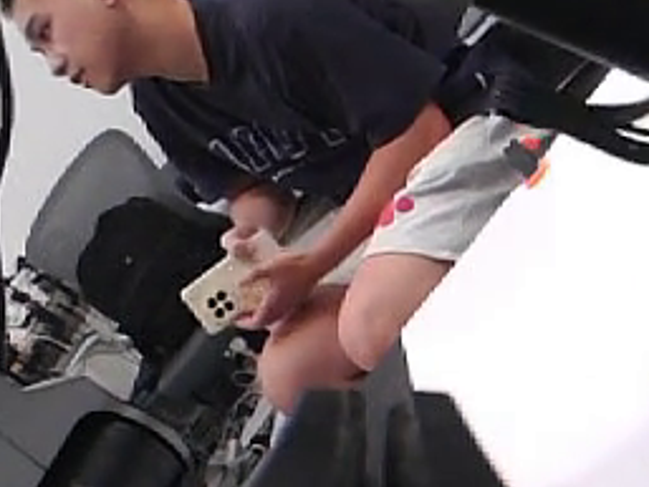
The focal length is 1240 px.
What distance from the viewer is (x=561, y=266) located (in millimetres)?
631

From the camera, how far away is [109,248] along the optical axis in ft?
12.026

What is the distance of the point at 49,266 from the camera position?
12.313ft

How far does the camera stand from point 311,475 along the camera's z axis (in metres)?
0.099

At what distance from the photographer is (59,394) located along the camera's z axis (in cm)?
53.3

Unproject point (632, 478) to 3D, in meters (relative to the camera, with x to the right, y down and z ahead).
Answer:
(0.111, 0.084, 0.448)

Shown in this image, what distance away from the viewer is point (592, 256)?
1.980ft

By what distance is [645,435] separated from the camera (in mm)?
459

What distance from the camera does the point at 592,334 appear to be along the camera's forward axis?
1.802 feet

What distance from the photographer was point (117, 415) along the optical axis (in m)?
0.537
